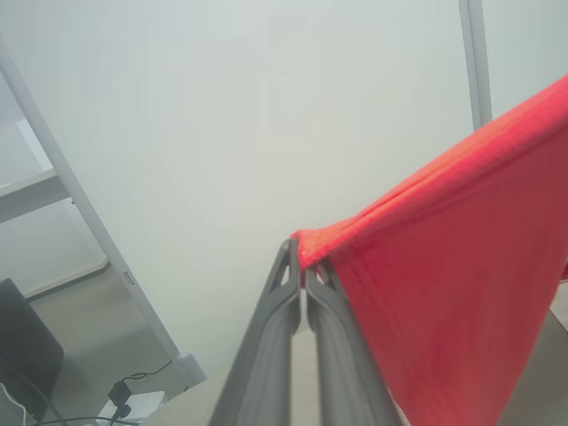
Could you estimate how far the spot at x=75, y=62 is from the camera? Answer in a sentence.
It's 51.7 centimeters away.
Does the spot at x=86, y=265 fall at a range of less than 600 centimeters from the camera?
yes
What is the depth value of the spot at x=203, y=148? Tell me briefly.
Around 59.7 centimeters.
